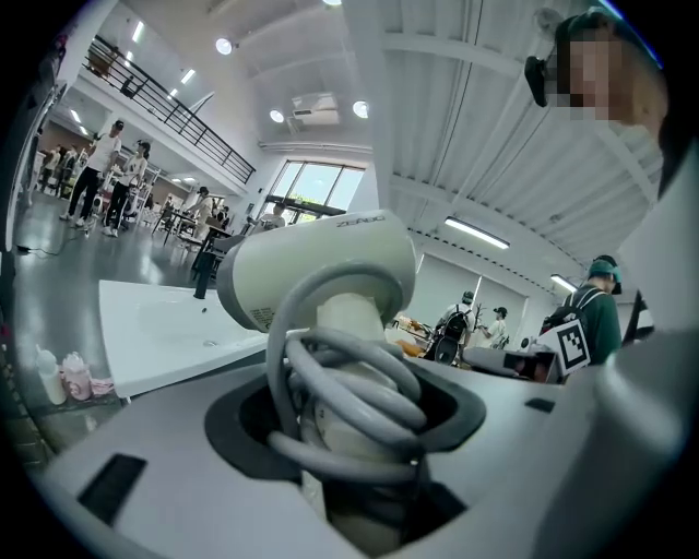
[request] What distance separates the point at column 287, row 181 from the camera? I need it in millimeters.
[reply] 5518 millimeters
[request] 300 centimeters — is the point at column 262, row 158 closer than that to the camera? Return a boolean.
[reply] false
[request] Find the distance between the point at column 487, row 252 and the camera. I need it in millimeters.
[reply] 3227 millimeters
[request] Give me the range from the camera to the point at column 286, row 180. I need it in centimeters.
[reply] 553.5 centimeters
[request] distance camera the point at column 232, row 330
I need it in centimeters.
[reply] 45.1 centimeters
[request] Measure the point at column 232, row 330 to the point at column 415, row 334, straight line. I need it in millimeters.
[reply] 4084 millimeters
